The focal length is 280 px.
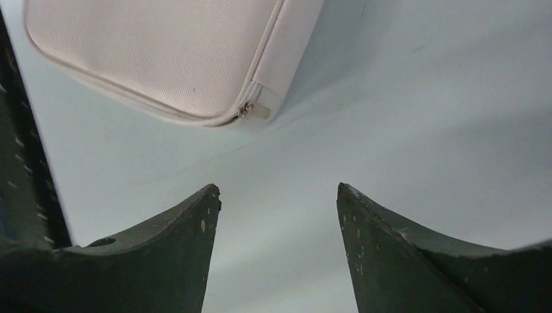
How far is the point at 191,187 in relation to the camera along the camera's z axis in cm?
33.0

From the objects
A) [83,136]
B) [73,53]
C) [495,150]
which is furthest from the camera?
[83,136]

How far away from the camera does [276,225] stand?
0.314m

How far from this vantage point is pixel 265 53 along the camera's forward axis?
211 mm

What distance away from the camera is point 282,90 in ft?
0.859

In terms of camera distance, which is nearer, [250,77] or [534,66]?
[250,77]

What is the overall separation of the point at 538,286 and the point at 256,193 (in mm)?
285

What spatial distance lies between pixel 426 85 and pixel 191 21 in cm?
22.7

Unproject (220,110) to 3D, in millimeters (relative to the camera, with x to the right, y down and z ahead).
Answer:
(-46, -37, 221)

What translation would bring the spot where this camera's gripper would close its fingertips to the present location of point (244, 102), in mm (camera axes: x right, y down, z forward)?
(-26, -60, 68)

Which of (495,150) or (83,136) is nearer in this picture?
(495,150)

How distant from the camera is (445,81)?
274 millimetres

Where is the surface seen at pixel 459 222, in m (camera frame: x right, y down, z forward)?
(0.183, 0.065, 0.280)

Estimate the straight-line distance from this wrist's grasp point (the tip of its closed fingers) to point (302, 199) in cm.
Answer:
16.3

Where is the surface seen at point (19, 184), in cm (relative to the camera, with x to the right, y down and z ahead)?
(-34.6, 3.6, 37.0)

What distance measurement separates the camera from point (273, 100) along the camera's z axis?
25.5 centimetres

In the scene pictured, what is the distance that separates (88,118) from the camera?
34.8 cm

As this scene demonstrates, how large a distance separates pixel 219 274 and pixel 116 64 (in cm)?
24.6

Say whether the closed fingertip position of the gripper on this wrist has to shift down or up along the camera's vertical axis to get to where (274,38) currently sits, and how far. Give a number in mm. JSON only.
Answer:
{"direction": "up", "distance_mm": 106}

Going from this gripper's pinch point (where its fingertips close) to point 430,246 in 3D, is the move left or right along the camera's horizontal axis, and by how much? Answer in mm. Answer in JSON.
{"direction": "right", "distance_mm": 39}

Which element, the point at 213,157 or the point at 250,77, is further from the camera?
the point at 213,157

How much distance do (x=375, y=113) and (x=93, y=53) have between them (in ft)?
0.878

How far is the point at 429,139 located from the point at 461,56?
0.279ft

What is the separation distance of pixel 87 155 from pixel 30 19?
0.162 m

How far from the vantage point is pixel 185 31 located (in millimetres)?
221

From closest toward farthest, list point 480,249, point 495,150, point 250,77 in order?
point 480,249, point 250,77, point 495,150

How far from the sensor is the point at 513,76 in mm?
264
